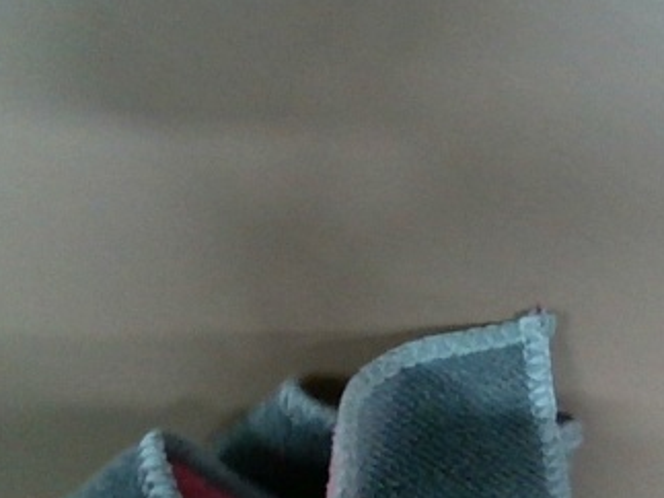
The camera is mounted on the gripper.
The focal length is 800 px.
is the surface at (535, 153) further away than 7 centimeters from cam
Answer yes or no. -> Yes
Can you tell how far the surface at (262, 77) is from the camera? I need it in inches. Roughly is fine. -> 6 inches
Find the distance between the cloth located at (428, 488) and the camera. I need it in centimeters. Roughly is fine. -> 16 centimeters
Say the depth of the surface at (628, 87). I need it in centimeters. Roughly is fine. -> 13 centimeters
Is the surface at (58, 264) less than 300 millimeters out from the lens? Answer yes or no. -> Yes
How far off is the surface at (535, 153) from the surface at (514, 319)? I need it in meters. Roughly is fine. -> 0.03 meters
